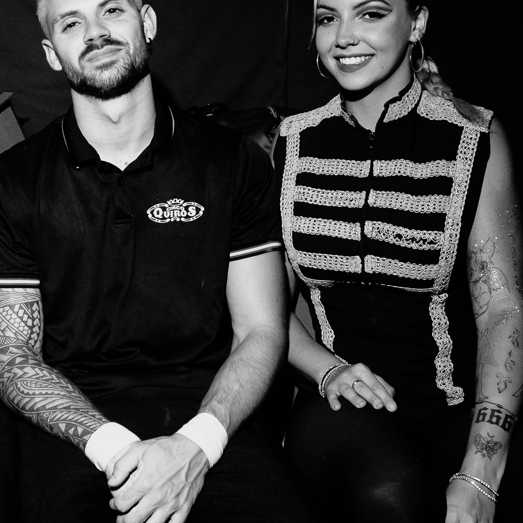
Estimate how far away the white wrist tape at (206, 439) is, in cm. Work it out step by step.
Opposite edges: (187, 422), (220, 457)
Physical span ≈ 6.7 cm
Span in pixels = √((220 - 187)² + (457 - 422)²) = 48 px
Focal length ≈ 840 px
Distance = focal length × physical span / span in pixels = 840 × 6.7 / 48 = 117.2 cm
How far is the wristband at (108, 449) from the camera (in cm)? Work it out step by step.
Opposite edges: (89, 459), (126, 427)
Physical span ≈ 6.7 cm
Span in pixels = √((126 - 89)² + (459 - 427)²) = 49 px
Distance = focal length × physical span / span in pixels = 840 × 6.7 / 49 = 114.9 cm
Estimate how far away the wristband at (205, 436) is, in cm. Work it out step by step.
Opposite edges: (186, 422), (220, 458)
Physical span ≈ 6.8 cm
Span in pixels = √((220 - 186)² + (458 - 422)²) = 50 px
Distance = focal length × physical span / span in pixels = 840 × 6.8 / 50 = 114.2 cm
